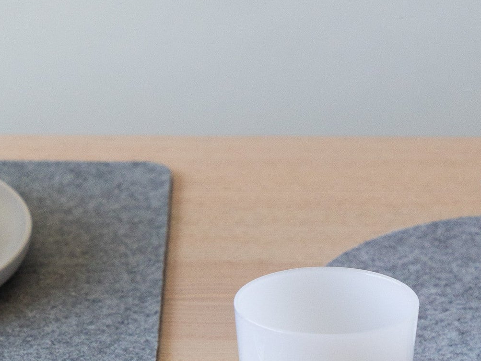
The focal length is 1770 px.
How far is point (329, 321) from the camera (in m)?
0.76
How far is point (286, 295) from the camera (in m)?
0.76
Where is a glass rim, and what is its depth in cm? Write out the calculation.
Pixel: (323, 270)
Edges: (233, 303), (419, 301)
Apparent span = √((419 - 233)² + (303 - 301)²) = 186 px
Actual span ≈ 7.8 cm
Depth = focal length × actual span / apparent span = 1770 × 7.8 / 186 = 74.2 cm
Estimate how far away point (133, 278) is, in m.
0.95
